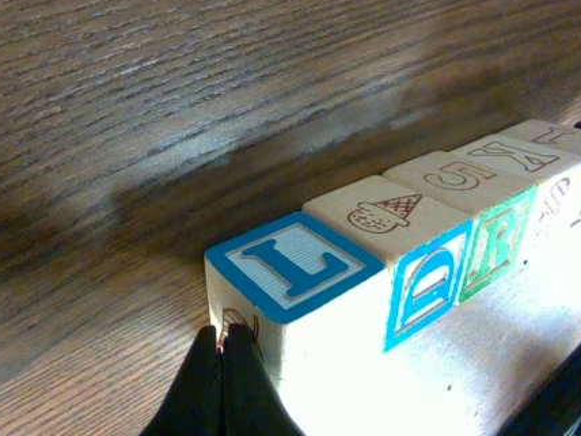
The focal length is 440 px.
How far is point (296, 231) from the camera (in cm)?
10.7
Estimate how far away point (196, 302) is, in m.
0.11
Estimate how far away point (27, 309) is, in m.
0.09
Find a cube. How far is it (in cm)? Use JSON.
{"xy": [410, 230], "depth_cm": 10.3}
